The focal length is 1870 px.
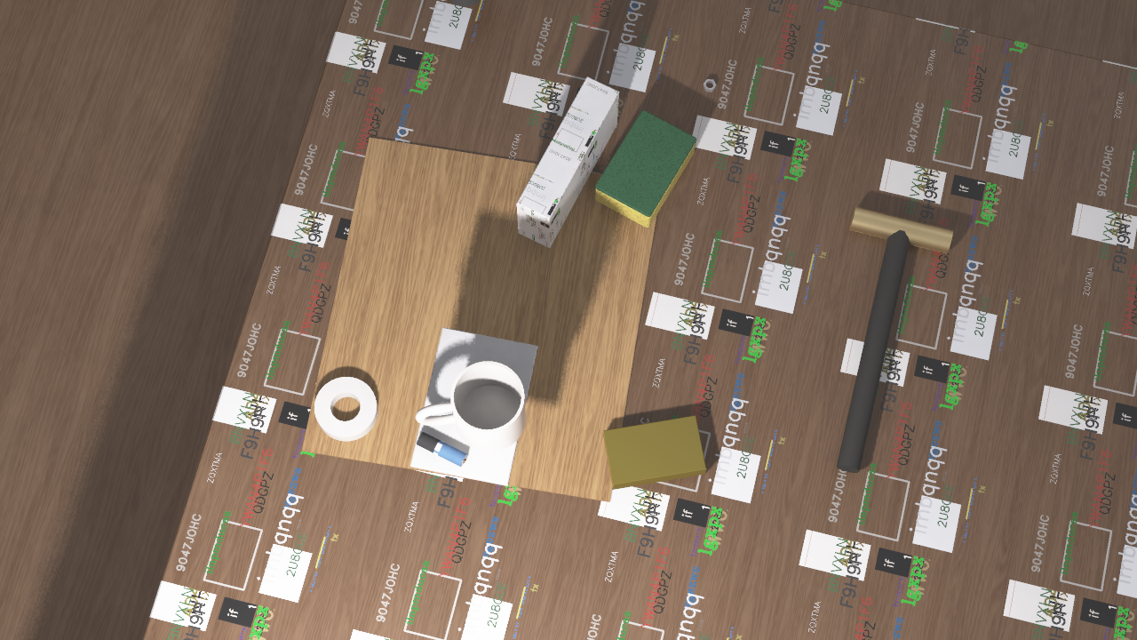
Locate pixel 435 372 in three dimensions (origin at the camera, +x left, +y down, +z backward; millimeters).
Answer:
(133, 53, -1876)

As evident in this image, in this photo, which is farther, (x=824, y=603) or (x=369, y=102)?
(x=369, y=102)

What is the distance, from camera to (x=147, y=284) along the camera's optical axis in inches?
107.71

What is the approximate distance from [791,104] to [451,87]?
1.273 ft

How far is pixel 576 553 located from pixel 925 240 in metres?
0.516

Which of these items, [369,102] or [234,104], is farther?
[234,104]

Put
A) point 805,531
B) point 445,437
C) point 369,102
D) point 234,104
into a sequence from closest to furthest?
point 445,437
point 805,531
point 369,102
point 234,104

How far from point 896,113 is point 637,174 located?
316mm

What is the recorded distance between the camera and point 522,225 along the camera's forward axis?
2.049 meters

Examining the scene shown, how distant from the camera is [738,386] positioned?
6.668ft

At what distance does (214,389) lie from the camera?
8.819ft

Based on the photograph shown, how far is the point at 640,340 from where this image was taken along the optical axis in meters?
2.048

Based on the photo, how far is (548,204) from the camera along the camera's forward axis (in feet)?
6.537

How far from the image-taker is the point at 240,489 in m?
1.995

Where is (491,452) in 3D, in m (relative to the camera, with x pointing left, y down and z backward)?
(0.076, 0.131, -1.850)

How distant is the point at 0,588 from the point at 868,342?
4.273 ft

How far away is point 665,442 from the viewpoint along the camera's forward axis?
198.4 cm
